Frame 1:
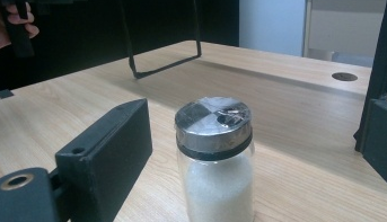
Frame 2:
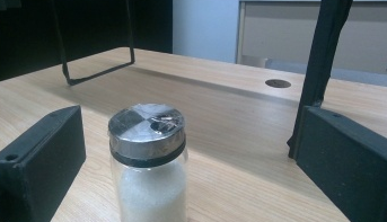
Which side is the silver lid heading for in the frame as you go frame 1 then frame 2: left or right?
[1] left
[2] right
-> [1] left
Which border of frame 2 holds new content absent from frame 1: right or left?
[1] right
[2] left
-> [1] right
